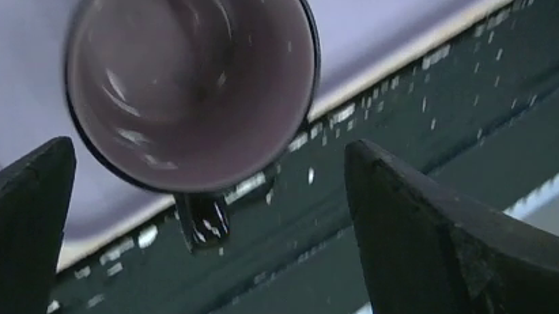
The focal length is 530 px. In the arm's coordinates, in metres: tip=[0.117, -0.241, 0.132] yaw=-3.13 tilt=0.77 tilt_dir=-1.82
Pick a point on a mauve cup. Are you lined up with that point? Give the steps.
Mauve cup: at (189, 61)
Spot straight below the gripper: (156, 96)
Offset right in the image ≈ 0.016 m
Offset up in the image ≈ 0.017 m
Image right, in the arm's axes = (cos(yaw), sin(yaw)) = (cos(-3.13), sin(-3.13)) = (-1.000, -0.012)
Image up, in the arm's axes = (-sin(yaw), cos(yaw)) = (0.012, -1.000)
Move = offset right * image right + offset up * image up = 0.016 * (-1.000, -0.012) + 0.017 * (0.012, -1.000) = (-0.016, -0.017) m
Target = tip + move = (0.117, -0.241) + (-0.016, -0.017) = (0.101, -0.258) m
Length of the move = sqrt((-0.016)^2 + (-0.017)^2) = 0.023 m
Lined up (within 0.02 m)? 0.023 >= 0.02, so no
